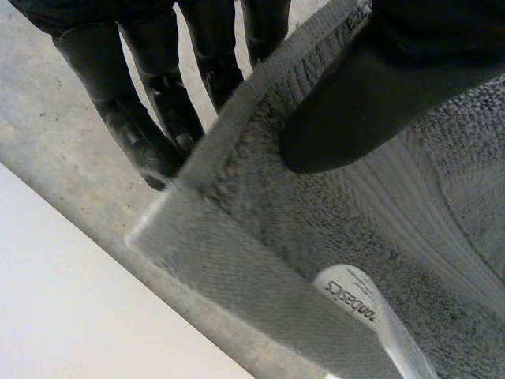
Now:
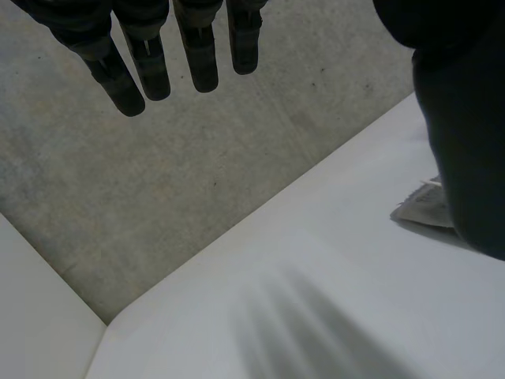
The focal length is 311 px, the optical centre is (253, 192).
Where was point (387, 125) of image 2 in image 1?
out of view
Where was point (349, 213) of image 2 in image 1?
out of view
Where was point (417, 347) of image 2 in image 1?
out of view
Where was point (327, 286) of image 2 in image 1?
out of view
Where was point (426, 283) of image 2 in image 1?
out of view
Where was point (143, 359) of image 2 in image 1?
out of view
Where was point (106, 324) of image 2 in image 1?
out of view
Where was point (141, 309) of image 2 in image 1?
out of view
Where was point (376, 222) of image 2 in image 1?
out of view
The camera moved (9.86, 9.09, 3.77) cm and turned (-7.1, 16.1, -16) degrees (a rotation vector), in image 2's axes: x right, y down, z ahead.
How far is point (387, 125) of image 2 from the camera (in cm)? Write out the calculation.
Match in image 1: out of view, so can't triangulate
Estimated depth ~ 63.9 cm
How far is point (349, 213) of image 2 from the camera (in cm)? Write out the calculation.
Match in image 1: out of view, so can't triangulate
Estimated depth ~ 39.4 cm
